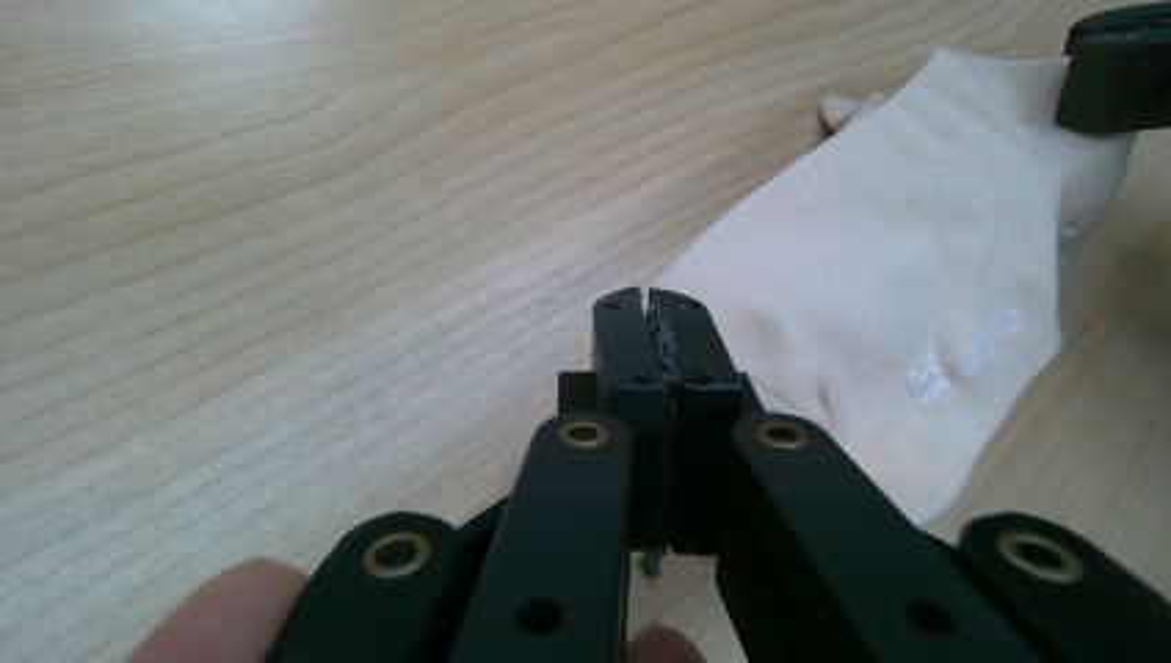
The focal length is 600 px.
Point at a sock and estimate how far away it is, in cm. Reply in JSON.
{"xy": [871, 274], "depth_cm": 12.6}
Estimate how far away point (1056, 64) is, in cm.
16.0
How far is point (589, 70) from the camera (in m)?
0.178
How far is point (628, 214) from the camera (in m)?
0.159
